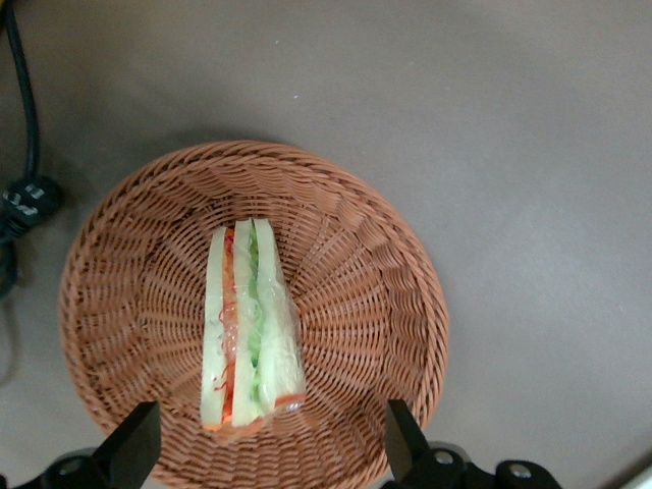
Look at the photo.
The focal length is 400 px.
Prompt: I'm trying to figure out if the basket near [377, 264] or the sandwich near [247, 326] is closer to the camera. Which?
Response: The sandwich

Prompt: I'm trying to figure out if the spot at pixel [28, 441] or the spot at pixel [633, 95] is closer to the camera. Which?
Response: The spot at pixel [633, 95]

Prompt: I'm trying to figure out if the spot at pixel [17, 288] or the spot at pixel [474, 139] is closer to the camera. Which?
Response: The spot at pixel [474, 139]

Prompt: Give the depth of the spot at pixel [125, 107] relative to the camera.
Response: 0.317m

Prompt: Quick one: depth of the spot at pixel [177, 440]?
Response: 0.339m

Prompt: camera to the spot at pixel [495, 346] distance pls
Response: 0.336m

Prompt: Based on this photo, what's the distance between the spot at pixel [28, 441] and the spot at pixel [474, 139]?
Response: 0.501m

